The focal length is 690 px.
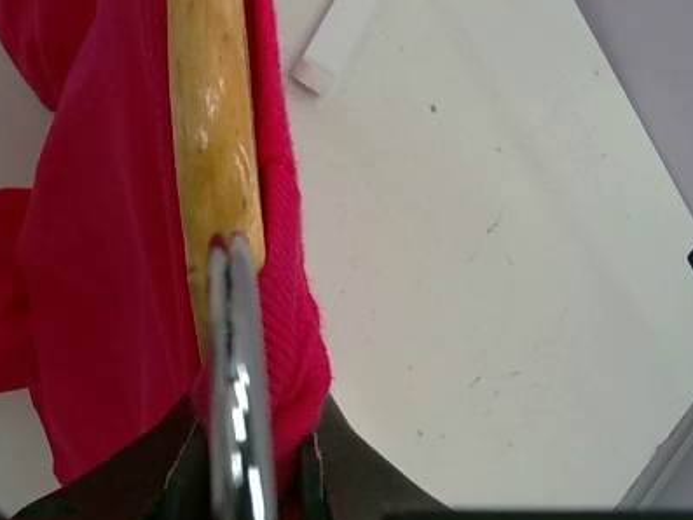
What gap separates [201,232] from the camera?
9.3 cm

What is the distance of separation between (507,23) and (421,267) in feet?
0.816

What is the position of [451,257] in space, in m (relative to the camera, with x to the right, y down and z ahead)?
(0.085, -0.001, 0.575)

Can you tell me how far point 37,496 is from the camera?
395mm

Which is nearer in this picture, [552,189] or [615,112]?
[552,189]

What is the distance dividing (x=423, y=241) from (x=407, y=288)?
0.139 ft

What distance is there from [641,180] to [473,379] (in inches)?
11.35

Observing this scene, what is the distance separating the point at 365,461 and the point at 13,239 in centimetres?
34.4

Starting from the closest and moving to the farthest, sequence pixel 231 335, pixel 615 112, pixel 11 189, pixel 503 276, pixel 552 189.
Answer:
pixel 231 335 → pixel 11 189 → pixel 503 276 → pixel 552 189 → pixel 615 112

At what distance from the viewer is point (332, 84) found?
54.3 centimetres

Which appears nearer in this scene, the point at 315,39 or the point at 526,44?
the point at 315,39

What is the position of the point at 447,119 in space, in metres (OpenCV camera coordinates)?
(0.084, -0.118, 0.593)

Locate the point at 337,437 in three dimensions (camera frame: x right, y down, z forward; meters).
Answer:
(-0.001, 0.026, 0.100)

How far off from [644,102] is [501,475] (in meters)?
0.398

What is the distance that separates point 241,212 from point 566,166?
1.984 feet

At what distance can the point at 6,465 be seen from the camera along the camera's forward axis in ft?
1.274

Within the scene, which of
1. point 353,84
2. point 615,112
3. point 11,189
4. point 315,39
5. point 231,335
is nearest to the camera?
point 231,335

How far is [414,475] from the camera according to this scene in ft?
1.735

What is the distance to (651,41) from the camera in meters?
0.671

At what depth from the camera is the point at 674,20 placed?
647mm

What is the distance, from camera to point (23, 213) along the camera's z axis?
379 millimetres

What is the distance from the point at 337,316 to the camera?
0.515 metres

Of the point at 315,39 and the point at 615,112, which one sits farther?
the point at 615,112
